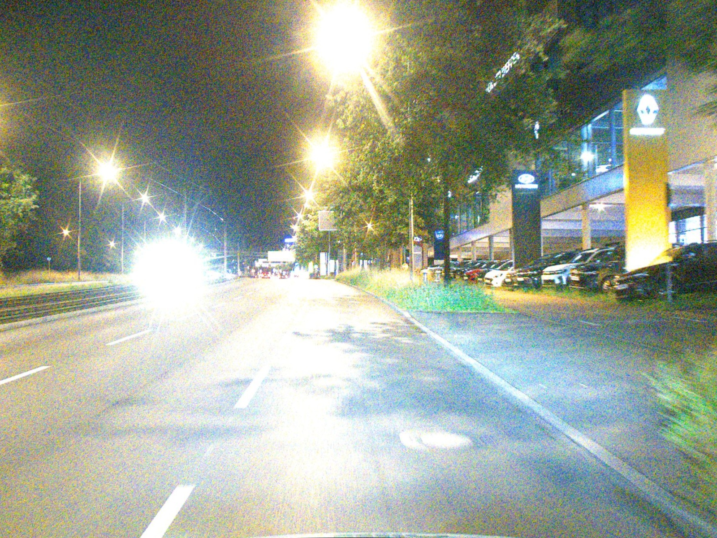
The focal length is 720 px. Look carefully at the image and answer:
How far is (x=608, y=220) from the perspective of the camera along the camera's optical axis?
174ft

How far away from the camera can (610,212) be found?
4673 centimetres

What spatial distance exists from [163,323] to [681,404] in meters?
14.1

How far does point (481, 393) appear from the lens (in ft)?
28.8

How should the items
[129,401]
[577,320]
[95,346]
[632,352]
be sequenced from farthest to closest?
[577,320] > [95,346] > [632,352] > [129,401]

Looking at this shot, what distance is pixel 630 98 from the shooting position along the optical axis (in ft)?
78.7

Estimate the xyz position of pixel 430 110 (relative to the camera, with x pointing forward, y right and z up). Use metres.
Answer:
(21.53, 2.14, 4.49)

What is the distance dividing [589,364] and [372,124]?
14.5 meters

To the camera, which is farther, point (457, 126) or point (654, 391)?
point (457, 126)

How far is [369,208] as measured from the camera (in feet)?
149

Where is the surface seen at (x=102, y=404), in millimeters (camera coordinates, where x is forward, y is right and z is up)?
(7957, -2819, -1416)

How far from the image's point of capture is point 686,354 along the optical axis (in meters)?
10.6

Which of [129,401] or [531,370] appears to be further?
[531,370]

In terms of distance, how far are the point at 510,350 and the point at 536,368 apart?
208 cm

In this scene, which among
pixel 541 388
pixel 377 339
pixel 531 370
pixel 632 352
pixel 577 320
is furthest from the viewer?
pixel 577 320

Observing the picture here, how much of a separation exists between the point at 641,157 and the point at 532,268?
8.63 meters

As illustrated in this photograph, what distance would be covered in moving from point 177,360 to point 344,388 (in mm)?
3612

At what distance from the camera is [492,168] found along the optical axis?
22251mm

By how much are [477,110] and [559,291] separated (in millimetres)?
9310

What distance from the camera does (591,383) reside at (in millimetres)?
8965

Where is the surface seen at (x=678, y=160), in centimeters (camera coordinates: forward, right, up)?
(2846, 1255, 406)

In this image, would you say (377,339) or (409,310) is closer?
(377,339)

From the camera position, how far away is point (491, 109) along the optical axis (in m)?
23.4
